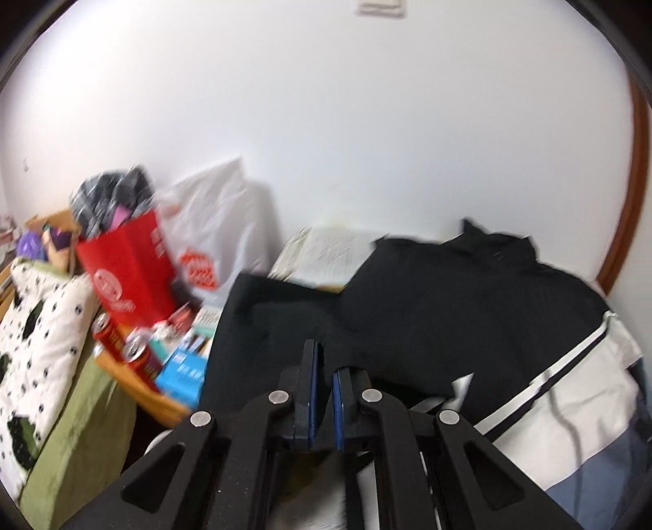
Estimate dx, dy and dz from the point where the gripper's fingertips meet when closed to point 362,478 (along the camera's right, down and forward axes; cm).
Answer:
(3.2, 12.1, 1.9)

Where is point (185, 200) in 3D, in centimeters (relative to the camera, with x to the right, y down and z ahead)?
(-24.8, -14.4, 39.0)

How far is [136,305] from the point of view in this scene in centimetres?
44.6

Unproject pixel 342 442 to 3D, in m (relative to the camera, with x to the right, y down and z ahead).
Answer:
(0.006, 0.050, 0.066)

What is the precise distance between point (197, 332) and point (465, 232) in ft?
2.002

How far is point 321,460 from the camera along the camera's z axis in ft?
0.603

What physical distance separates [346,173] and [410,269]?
0.765 feet

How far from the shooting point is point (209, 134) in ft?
1.455

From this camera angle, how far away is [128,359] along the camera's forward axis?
317 millimetres

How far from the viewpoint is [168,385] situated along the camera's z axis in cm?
34.4

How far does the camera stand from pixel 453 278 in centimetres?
37.0

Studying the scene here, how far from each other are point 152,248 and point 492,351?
63.3 centimetres

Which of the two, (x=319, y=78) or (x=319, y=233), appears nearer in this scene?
(x=319, y=78)

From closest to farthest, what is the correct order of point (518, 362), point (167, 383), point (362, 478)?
point (362, 478) → point (518, 362) → point (167, 383)

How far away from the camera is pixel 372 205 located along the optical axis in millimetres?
490

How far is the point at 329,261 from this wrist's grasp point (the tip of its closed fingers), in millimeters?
307

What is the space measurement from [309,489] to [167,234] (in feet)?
1.629

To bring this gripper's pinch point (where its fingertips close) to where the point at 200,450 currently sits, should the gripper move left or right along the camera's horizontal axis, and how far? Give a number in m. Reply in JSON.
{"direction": "left", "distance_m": 0.033}

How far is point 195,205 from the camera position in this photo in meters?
0.403

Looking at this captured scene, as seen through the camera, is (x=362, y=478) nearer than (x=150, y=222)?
Yes

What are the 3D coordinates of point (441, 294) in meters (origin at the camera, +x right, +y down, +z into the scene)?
(0.173, 0.021, 0.337)

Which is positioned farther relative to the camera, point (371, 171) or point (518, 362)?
point (371, 171)

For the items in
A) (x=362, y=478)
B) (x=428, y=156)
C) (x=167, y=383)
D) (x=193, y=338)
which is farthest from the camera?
(x=193, y=338)

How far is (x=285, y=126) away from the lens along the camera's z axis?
0.420 metres

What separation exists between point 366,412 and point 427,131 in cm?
47.3

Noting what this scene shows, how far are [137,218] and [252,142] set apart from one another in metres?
0.283

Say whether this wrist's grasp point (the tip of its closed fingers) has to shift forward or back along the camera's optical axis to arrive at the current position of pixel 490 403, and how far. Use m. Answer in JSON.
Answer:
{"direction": "forward", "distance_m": 0.077}
